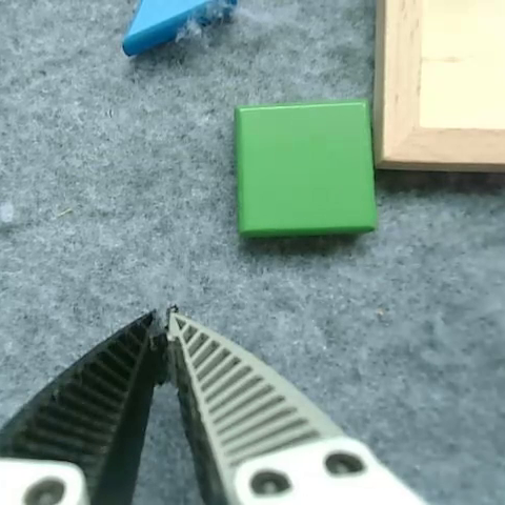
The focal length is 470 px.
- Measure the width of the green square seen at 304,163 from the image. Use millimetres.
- For the green square seen at 304,163, the width is 34 mm.
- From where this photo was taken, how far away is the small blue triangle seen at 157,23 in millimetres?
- The image puts the small blue triangle seen at 157,23 at a depth of 131 mm.
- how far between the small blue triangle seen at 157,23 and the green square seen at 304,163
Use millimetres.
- Going straight from the small blue triangle seen at 157,23 to the green square seen at 304,163 covers 56 mm.
